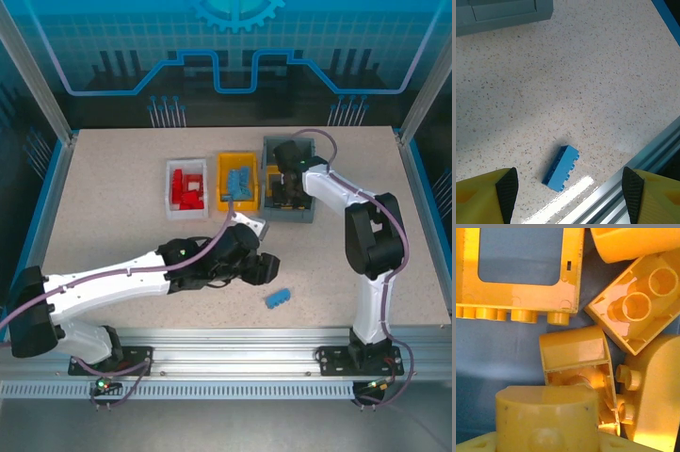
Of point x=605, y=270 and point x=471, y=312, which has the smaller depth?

Point x=471, y=312

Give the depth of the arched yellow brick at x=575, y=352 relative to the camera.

About 11.3 cm

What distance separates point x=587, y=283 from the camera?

About 13.1 cm

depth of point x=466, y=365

About 13.0 cm

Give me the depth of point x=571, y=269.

About 12.5 cm

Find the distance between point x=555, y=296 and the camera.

About 12.7 cm

